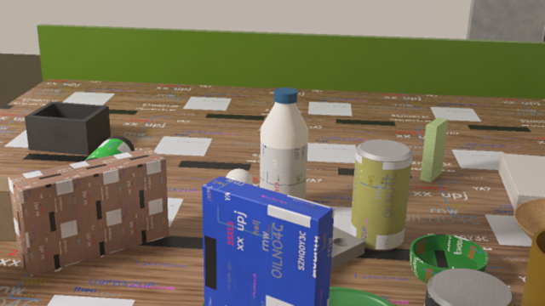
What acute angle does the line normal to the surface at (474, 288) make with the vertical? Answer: 0 degrees.
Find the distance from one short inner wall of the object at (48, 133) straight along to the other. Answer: 8.8 centimeters.
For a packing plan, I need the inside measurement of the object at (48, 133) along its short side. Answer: 7.2 centimeters.
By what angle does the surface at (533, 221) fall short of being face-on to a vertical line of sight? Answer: 43 degrees.
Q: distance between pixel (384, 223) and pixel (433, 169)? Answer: 24.8 centimeters.
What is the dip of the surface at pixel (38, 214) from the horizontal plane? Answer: 90 degrees.
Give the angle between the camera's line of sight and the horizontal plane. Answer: 21 degrees.
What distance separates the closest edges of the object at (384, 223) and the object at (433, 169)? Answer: 17.7 centimeters.
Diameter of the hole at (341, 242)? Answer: 2.1 centimeters.
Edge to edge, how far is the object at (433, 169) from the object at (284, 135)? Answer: 20.6 centimeters.
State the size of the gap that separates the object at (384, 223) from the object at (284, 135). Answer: 7.7 centimeters.
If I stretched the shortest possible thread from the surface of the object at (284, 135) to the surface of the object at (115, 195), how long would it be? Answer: 13.3 centimeters.
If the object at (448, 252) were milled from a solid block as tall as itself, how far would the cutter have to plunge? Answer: 1.9 centimeters.
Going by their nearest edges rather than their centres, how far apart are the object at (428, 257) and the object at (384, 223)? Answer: 2.5 centimeters.
